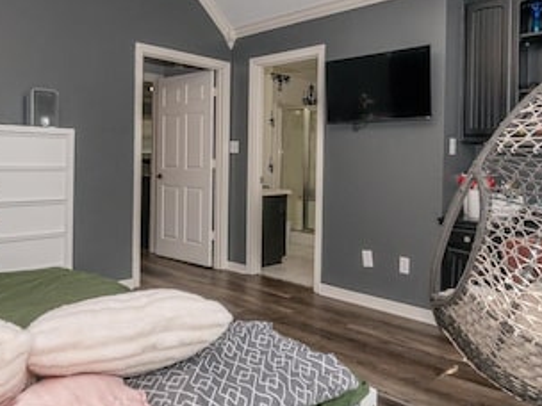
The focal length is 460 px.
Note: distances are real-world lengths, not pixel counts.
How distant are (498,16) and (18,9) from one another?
3409 millimetres

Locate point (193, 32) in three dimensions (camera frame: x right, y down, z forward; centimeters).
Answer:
(-74, -165, 426)

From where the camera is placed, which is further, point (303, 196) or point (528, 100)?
point (303, 196)

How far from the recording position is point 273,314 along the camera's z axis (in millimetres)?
3514

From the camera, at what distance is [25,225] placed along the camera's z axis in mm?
2957

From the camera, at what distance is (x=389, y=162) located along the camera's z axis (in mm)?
3603

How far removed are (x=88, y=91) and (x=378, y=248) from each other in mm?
2642

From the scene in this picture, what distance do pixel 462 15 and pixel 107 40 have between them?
9.17ft

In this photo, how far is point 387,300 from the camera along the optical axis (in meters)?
3.65

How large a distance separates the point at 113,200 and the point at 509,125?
320 centimetres

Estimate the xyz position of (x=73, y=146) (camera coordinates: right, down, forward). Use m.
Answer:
(-1.43, -0.42, 3.30)

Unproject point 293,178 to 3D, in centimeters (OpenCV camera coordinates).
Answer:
(33, -38, 663)

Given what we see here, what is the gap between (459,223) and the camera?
3202 millimetres

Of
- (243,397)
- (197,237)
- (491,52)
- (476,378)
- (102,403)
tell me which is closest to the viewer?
(102,403)

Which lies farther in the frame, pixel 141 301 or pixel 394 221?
pixel 394 221

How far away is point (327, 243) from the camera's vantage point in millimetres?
4025

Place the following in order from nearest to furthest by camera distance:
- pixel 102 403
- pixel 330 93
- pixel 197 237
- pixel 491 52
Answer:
pixel 102 403 < pixel 491 52 < pixel 330 93 < pixel 197 237

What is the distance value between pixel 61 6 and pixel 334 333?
315 cm

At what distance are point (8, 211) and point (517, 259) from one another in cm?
282

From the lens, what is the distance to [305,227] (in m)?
6.69

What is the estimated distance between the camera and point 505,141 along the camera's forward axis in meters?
1.35

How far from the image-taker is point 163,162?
17.0ft

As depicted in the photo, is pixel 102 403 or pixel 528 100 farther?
pixel 528 100
